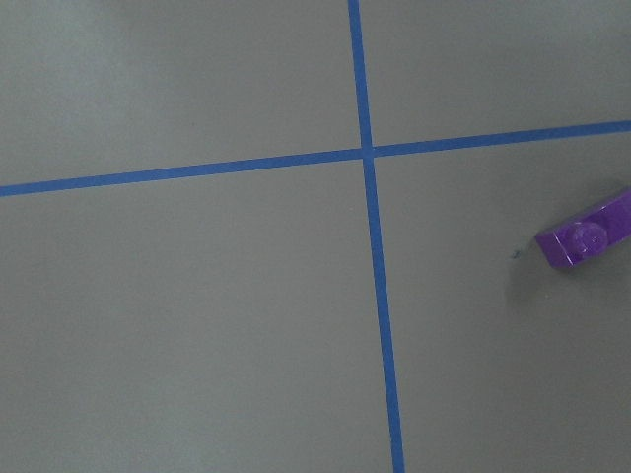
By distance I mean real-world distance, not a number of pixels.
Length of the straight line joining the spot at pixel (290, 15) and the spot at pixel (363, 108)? It comes to 11.3 centimeters.
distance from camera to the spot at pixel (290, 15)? 42.9 centimeters or so.
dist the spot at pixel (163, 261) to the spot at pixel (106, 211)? Straight line: 7.2 centimeters.
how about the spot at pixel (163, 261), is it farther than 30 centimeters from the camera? yes
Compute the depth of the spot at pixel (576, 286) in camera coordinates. Close to 40.0 centimeters.
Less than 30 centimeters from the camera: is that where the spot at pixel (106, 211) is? no
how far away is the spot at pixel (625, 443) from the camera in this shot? I'd estimate 39.1 centimeters.
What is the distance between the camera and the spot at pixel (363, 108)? 42.0 centimeters, roughly.
